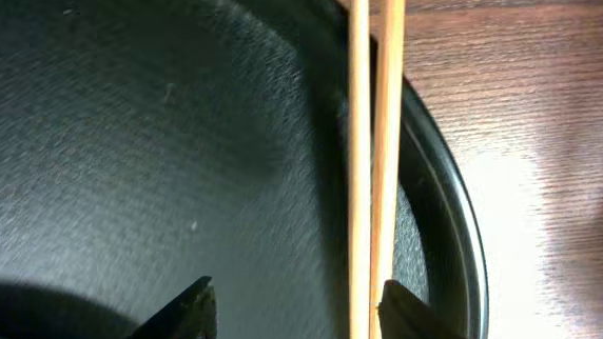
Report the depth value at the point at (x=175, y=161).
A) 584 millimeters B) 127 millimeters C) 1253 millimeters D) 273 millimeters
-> B
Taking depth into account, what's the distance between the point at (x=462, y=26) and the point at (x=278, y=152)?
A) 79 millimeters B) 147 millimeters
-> A
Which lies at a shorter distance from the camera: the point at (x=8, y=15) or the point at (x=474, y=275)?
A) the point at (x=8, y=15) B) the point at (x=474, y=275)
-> A
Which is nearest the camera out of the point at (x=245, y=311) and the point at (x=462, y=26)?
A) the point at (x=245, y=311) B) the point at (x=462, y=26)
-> B
